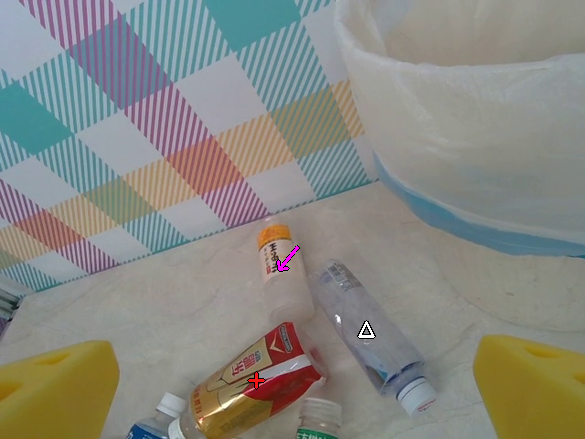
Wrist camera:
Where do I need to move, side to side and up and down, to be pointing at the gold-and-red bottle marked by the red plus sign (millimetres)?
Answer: left 35 and down 232
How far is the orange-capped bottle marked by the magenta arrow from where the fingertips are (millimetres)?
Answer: 355
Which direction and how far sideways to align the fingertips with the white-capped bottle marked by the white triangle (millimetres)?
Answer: right 77
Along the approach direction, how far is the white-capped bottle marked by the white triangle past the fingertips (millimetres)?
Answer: 212
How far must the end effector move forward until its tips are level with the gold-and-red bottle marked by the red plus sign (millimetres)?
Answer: 186
